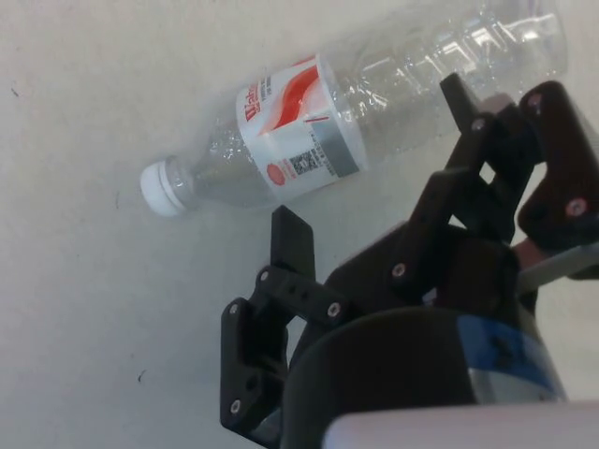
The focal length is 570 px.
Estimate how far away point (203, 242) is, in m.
0.390
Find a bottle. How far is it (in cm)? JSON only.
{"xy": [362, 102], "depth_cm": 26.8}
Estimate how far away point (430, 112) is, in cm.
26.9
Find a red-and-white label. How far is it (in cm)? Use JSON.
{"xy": [292, 136], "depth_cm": 27.6}
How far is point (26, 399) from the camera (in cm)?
48.6
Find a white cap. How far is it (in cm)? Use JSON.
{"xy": [163, 201], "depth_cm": 31.6}
